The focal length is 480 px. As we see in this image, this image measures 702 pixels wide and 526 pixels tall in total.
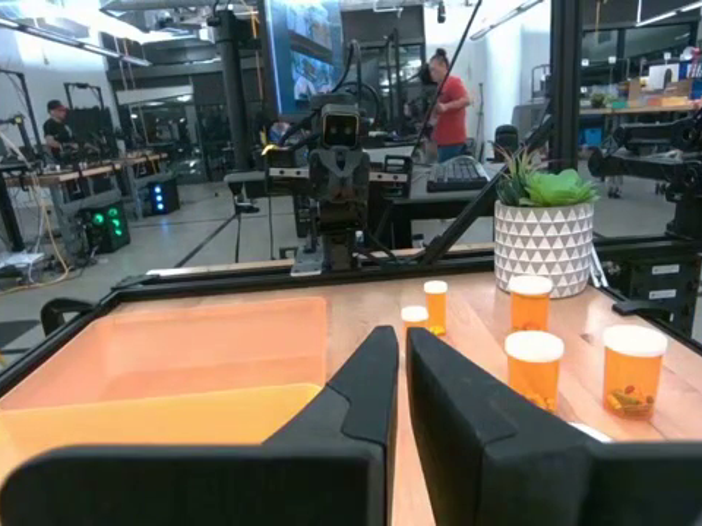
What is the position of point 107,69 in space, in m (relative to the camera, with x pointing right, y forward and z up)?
(-2.684, 5.248, 2.139)

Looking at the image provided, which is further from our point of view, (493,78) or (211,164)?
(211,164)

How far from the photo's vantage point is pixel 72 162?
428.8cm

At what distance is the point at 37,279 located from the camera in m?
4.007

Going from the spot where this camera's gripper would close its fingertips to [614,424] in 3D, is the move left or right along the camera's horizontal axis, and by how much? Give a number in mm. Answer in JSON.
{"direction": "right", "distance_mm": 200}

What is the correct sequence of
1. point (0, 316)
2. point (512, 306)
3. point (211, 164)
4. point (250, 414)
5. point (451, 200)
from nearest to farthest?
point (250, 414) < point (512, 306) < point (451, 200) < point (0, 316) < point (211, 164)

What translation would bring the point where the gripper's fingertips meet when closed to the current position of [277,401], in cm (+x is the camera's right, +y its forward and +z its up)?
(-6.6, 23.6, -8.1)

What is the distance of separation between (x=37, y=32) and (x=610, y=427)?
593.2 cm

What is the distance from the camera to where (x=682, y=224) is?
0.778 meters

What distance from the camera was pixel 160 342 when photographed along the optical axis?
52.1cm

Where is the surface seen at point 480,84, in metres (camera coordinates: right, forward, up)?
(1.370, 4.973, 1.892)

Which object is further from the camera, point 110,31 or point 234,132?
point 110,31

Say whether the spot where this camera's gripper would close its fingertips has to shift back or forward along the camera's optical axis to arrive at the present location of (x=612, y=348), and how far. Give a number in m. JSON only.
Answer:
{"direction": "forward", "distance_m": 0.261}

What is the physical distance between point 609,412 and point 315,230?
0.502 metres

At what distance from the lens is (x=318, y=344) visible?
0.525 m

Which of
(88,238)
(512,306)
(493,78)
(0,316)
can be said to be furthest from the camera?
(493,78)

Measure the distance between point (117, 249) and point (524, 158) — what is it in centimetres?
461.5

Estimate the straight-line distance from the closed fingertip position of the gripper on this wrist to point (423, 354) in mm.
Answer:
20

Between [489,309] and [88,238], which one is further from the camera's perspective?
[88,238]

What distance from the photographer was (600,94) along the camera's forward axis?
16.006ft

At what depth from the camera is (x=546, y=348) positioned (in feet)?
1.216

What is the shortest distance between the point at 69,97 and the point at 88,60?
0.523m

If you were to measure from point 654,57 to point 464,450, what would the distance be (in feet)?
20.144

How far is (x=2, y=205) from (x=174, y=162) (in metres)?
1.900

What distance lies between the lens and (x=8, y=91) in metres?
4.171

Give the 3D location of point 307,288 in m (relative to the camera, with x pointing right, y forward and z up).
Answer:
(-0.068, 0.755, -0.041)

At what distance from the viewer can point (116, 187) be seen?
4.905 metres
